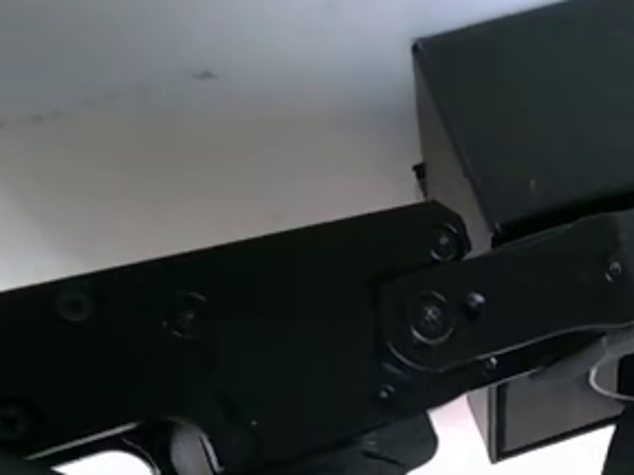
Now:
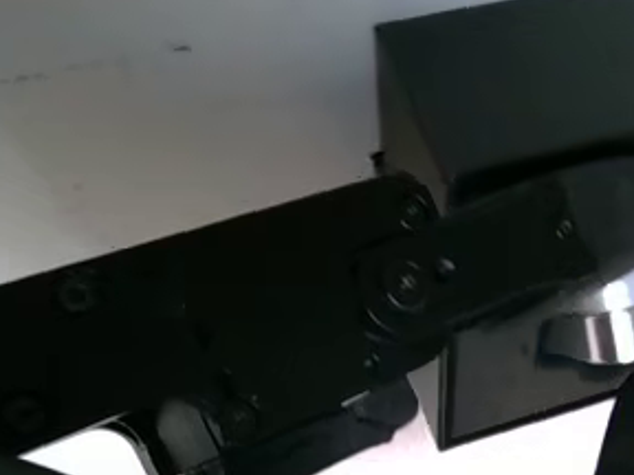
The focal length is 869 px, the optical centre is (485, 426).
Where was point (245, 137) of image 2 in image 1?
[277, 160]
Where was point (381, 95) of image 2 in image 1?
[420, 111]
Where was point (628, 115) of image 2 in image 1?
out of view
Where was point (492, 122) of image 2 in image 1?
[537, 151]
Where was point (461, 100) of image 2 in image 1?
[504, 126]
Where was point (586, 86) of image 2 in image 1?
out of view
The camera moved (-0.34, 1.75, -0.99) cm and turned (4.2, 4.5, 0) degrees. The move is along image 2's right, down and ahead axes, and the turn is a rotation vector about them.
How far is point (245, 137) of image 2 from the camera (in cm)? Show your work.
Same point in image 1: (277, 160)
Lens distortion: small
Without the rotation = (277, 160) rotated by (-4.2, -4.5, 0) degrees = (208, 223)
Shift in y = 223 − 137 = 86 px
Pixels from centre = 223 − 426 = -203 px
Depth = (focal length × move down − pixels from centre × move ahead) / shift = (869 × 1.75 − (-203) × (-0.99)) / 86 = (1520.75 − 200.97) / 86 = 1319.78 / 86 = 15.3 cm
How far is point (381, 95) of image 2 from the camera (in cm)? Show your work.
Same point in image 1: (420, 111)
Lens distortion: small
Without the rotation = (420, 111) rotated by (-4.2, -4.5, 0) degrees = (353, 179)
Shift in y = 179 − 95 = 84 px
Pixels from centre = 179 − 426 = -247 px
Depth = (focal length × move down − pixels from centre × move ahead) / shift = (869 × 1.75 − (-247) × (-0.99)) / 84 = (1520.75 − 244.53) / 84 = 1276.22 / 84 = 15.2 cm
